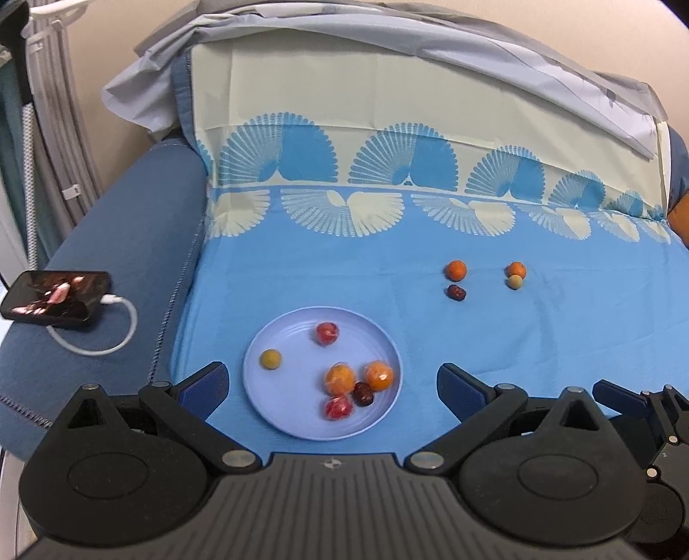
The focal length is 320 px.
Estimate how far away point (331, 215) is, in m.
0.668
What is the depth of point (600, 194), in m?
0.744
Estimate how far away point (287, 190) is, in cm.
68.7
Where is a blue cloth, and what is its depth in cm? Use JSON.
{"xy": [142, 234], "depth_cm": 39.6}
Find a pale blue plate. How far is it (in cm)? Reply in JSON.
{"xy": [290, 395], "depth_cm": 37.9}
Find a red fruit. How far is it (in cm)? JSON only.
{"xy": [338, 407], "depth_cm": 34.6}
